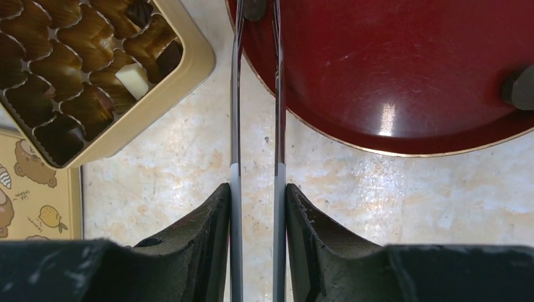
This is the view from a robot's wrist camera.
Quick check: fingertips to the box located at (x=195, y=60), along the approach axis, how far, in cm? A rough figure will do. 12 centimeters
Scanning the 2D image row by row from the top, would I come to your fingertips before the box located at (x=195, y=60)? no
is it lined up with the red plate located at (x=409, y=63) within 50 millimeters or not no
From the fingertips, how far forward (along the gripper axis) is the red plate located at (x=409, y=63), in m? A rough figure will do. 0.12 meters
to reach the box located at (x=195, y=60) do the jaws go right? no
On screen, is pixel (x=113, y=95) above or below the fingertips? above
